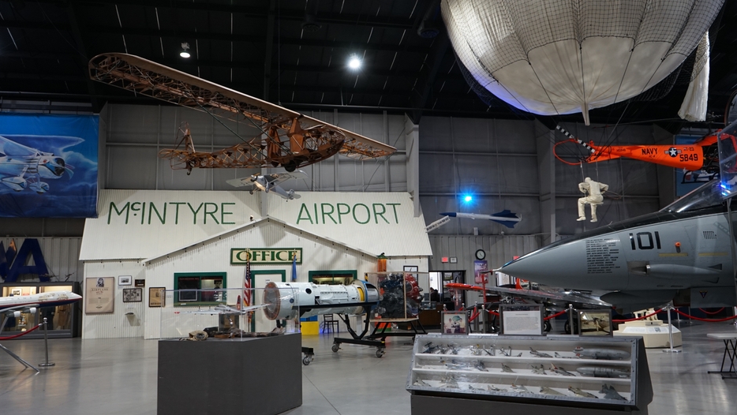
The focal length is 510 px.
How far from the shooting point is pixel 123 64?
43.8 ft

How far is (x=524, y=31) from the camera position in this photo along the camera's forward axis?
540cm

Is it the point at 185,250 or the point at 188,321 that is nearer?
the point at 188,321

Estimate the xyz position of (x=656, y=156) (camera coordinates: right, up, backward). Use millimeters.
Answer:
(10031, 1770, -17739)

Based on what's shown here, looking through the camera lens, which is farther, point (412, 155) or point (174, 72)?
point (412, 155)

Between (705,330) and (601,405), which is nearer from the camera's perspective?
(601,405)

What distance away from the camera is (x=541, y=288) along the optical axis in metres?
20.3

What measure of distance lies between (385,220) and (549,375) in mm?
16664

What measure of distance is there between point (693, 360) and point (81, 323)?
1920 centimetres

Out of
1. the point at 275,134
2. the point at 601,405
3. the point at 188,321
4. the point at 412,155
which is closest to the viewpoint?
the point at 601,405

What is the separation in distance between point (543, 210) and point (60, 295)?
19.4 metres

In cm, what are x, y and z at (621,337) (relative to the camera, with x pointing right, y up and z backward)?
(215, -110, -433)

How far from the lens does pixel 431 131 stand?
77.4ft

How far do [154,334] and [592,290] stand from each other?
46.9 ft

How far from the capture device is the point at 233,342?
18.3 ft

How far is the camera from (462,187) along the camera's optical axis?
77.1ft

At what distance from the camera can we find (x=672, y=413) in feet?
18.2

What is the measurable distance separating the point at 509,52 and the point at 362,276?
46.7ft

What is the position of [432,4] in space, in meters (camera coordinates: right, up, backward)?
(2.05, 6.47, -16.35)

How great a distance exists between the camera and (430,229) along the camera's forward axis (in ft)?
69.4

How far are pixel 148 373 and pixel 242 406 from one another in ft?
16.1

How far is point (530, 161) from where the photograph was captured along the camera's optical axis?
24317 millimetres

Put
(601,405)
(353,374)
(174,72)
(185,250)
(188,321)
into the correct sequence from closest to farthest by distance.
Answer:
(601,405) < (188,321) < (353,374) < (174,72) < (185,250)
